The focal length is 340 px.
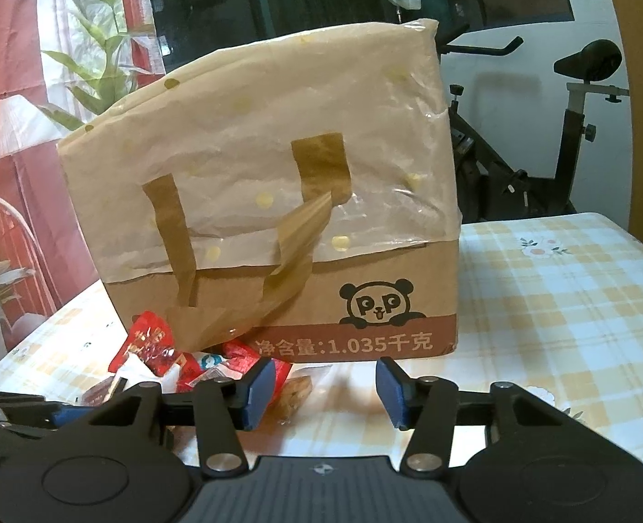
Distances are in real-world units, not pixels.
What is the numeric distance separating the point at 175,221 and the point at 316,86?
126 mm

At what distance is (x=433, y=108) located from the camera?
15.9 centimetres

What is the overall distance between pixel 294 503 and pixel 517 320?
25.0 cm

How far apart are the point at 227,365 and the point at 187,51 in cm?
142.0

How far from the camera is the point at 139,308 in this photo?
262 millimetres

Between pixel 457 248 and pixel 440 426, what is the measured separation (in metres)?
0.14

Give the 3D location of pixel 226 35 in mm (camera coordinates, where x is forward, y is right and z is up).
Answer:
(1210, -409, 987)

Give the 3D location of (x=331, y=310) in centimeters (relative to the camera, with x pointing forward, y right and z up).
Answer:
(22.3, 0.6, -3.2)

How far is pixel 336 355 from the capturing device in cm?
23.8

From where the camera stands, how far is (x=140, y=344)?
227 mm

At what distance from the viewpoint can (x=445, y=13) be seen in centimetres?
130.1

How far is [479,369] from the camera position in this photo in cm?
20.2

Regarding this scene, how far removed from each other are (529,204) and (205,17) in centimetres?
148.2

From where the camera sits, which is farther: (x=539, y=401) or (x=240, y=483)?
(x=539, y=401)

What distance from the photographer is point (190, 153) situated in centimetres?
19.3

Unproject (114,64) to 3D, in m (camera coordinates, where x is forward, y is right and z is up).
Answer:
(0.613, -0.499, 0.485)

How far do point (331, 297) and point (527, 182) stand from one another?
0.95 m

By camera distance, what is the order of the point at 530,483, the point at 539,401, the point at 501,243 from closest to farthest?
1. the point at 530,483
2. the point at 539,401
3. the point at 501,243

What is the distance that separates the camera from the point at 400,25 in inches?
5.71

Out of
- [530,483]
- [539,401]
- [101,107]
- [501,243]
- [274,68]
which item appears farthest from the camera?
[101,107]

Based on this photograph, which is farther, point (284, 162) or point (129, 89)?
point (129, 89)

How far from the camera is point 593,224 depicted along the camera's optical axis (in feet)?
1.19

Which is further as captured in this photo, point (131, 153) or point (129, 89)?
point (129, 89)
